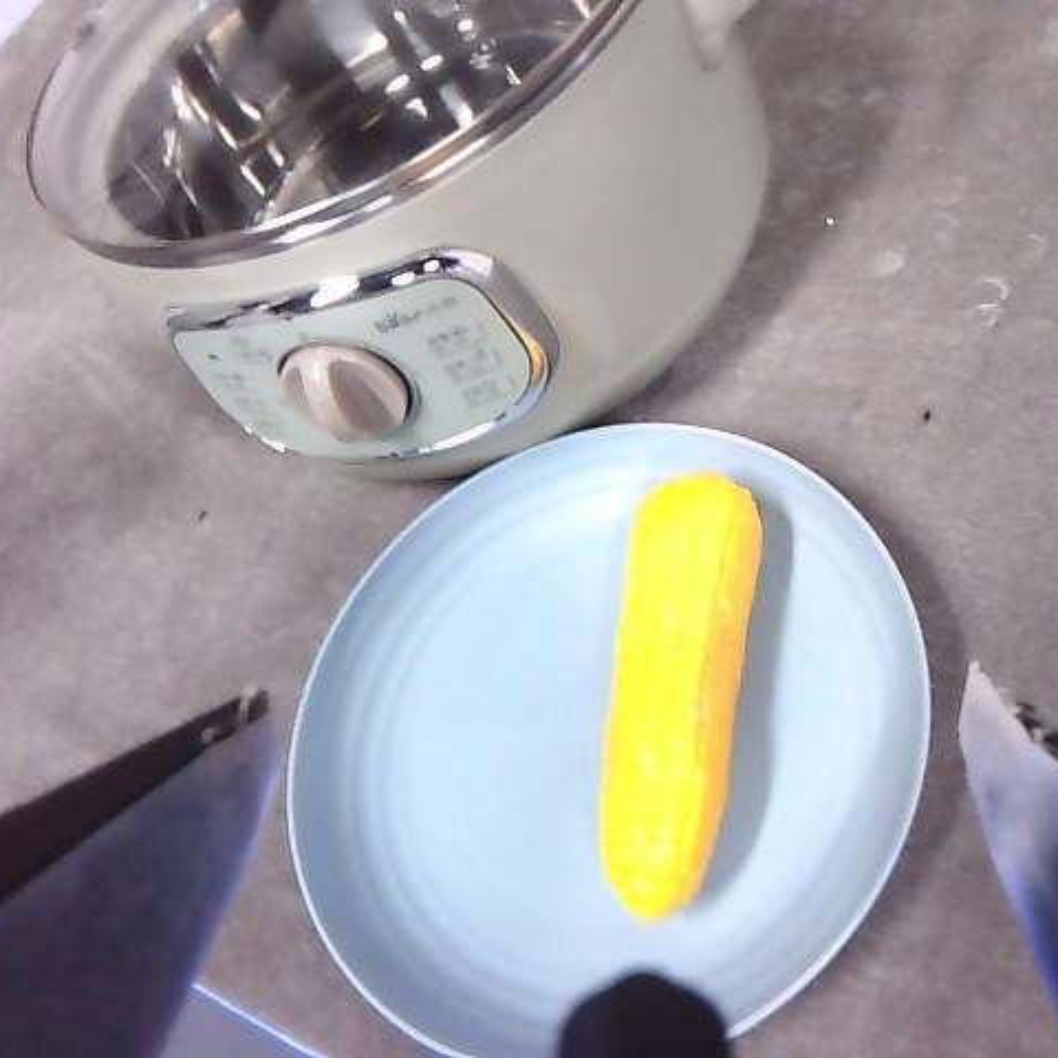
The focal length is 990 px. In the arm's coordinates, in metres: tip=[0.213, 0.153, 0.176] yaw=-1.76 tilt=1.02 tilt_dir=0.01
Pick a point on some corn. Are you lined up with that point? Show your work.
Corn: at (695, 538)
Spot straight below the gripper: (797, 958)
Gap right in the picture ≈ -0.017 m
Gap up in the picture ≈ 0.113 m
Picture right, in the arm's axes = (cos(yaw), sin(yaw)) = (cos(-1.76), sin(-1.76)) = (-0.188, -0.982)
Picture up, in the arm's axes = (-sin(yaw), cos(yaw)) = (0.982, -0.188)
Move = gap right × picture right + gap up × picture up = -0.017 × (-0.188, -0.982) + 0.113 × (0.982, -0.188) = (0.114, -0.005) m
Target = tip + move = (0.213, 0.153) + (0.114, -0.005) = (0.327, 0.148) m
Distance to move = √(0.114² + (-0.005)²) = 0.114 m
Lined up (within 0.02 m)? 0.114 ≥ 0.02, so no
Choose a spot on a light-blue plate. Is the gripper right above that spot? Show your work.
Light-blue plate: at (446, 743)
Spot straight below the gripper: (797, 958)
Gap right in the picture ≈ -0.112 m
Gap up in the picture ≈ 0.075 m
Picture right, in the arm's axes = (cos(yaw), sin(yaw)) = (cos(-1.76), sin(-1.76)) = (-0.188, -0.982)
Picture up, in the arm's axes = (-sin(yaw), cos(yaw)) = (0.982, -0.188)
Move = gap right × picture right + gap up × picture up = -0.112 × (-0.188, -0.982) + 0.075 × (0.982, -0.188) = (0.095, 0.096) m
Target = tip + move = (0.213, 0.153) + (0.095, 0.096) = (0.308, 0.249) m
Distance to move = √(0.095² + 0.096²) = 0.135 m
Lined up (within 0.02 m)? 0.135 ≥ 0.02, so no
